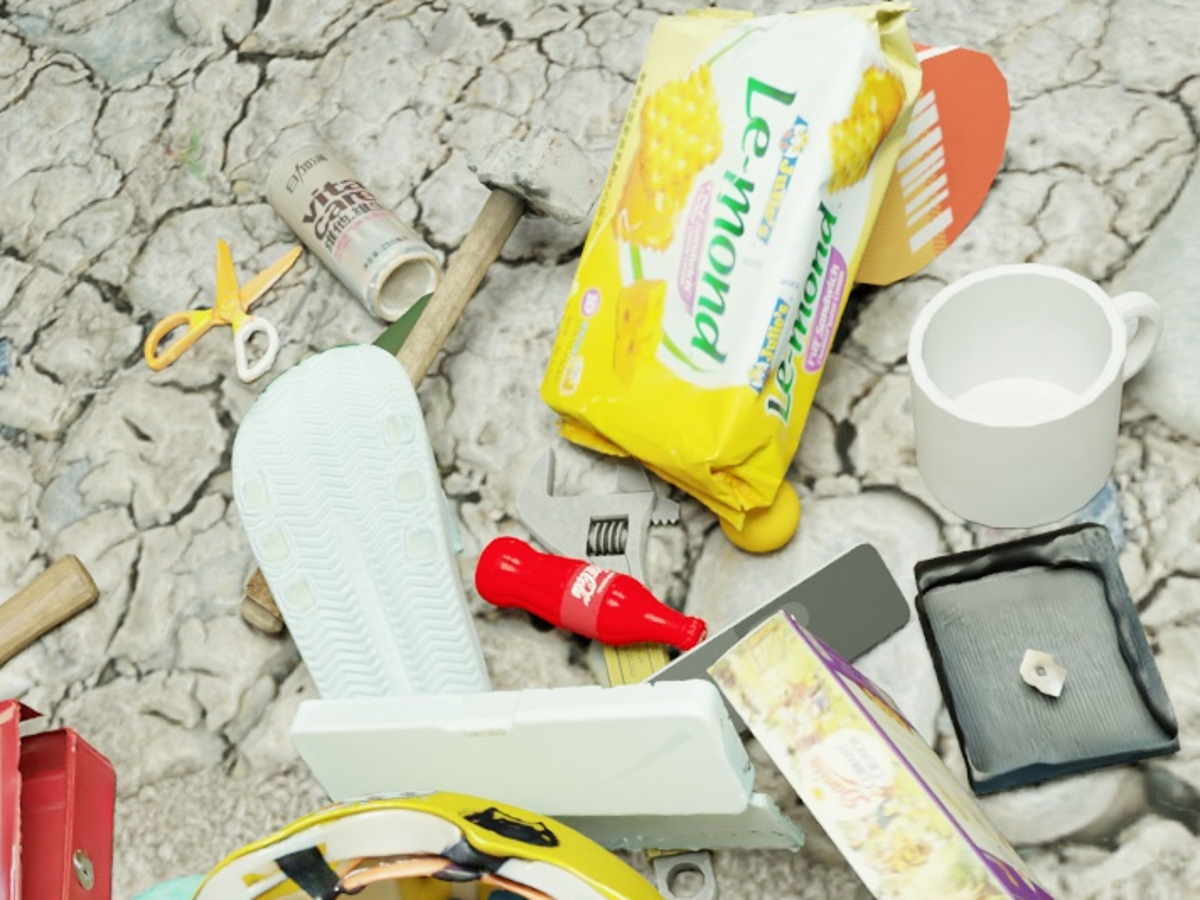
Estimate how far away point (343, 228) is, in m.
0.936
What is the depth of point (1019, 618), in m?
0.688
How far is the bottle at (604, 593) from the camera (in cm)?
76.5
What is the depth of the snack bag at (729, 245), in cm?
77.1
